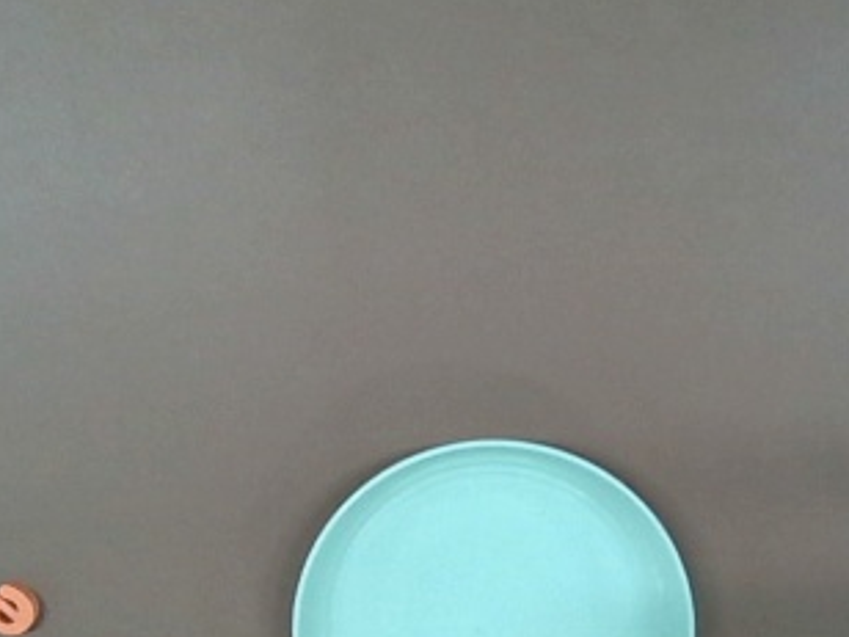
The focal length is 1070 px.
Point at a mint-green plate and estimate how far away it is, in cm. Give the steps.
Location: (492, 613)
Endpoints: (293, 631), (693, 631)
Size in pixels = 693 - 293 = 400 px
True size ≈ 19.9 cm
Distance = focal length × true size / size in pixels = 1070 × 19.9 / 400 = 53.2 cm
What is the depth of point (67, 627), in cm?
55.4
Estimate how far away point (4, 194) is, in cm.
51.2
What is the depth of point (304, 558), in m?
0.546
